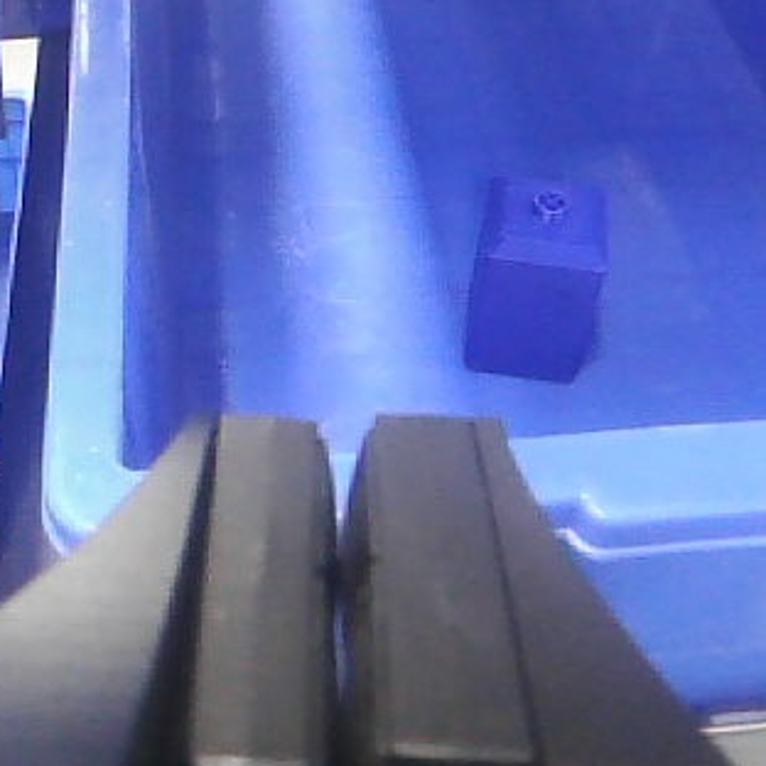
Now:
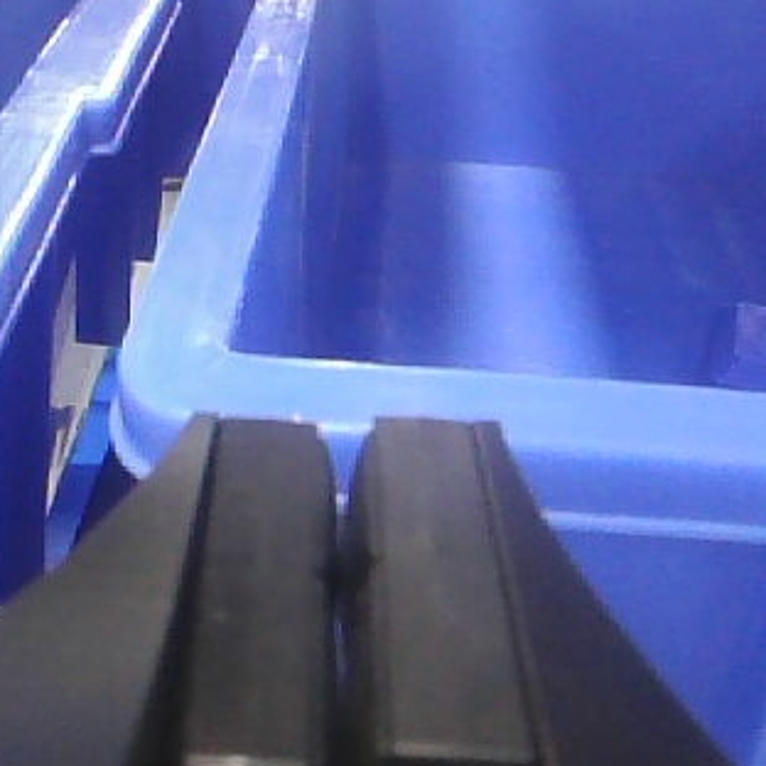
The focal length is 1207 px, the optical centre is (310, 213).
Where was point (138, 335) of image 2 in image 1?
[52, 458]
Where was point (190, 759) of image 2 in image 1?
on the gripper
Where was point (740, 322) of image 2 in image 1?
[507, 203]
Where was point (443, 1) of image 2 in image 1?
out of view
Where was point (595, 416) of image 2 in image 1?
hidden
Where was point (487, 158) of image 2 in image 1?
out of view
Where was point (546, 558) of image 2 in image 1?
on the gripper
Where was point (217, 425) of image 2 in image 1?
on the gripper
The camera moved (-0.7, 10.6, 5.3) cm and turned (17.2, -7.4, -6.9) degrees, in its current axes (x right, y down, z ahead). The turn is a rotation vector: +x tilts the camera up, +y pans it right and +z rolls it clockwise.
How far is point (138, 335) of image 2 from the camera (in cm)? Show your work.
In image 1: (52, 458)
Lens distortion: small
With the camera's turn undone = (52, 458) rotated by (-17.2, 7.4, 6.9) degrees = (140, 834)
Parallax in y = 834 - 335 = 499 px
Pixels from centre = 834 - 213 = 621 px
Depth = (focal length · move down - pixels from centre · move ahead) / parallax = (1207 · 10.6 - 621 · 5.3) / 499 = (12794.2 - 3291.3) / 499 = 9502.9 / 499 = 19.0 cm
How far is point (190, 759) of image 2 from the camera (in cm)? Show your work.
In image 1: it moves with the camera, so can't triangulate
Depth by eye ≈ 7.6 cm
